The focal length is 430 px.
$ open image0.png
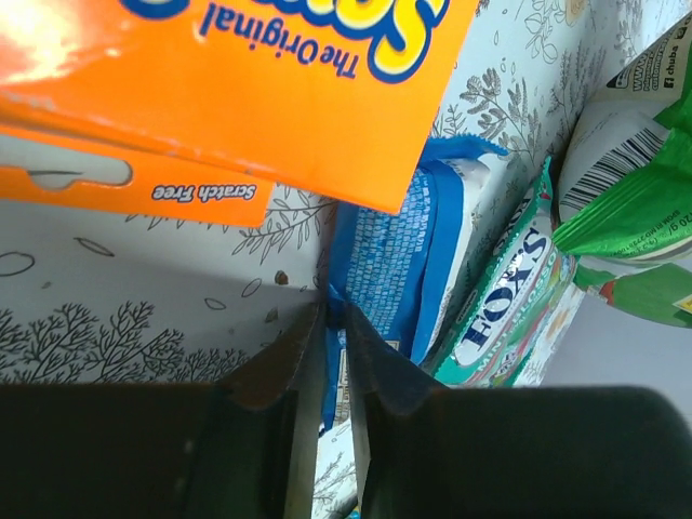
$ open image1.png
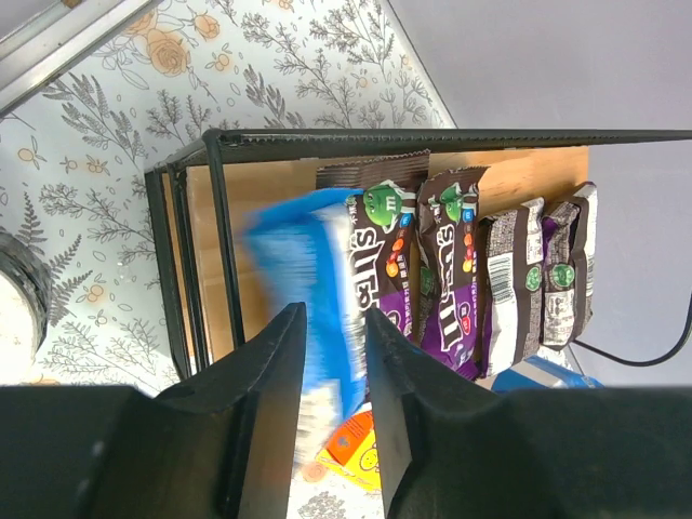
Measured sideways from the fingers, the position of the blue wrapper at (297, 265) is 1.6 cm to the left.
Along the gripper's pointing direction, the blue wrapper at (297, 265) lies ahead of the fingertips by 3.3 cm.
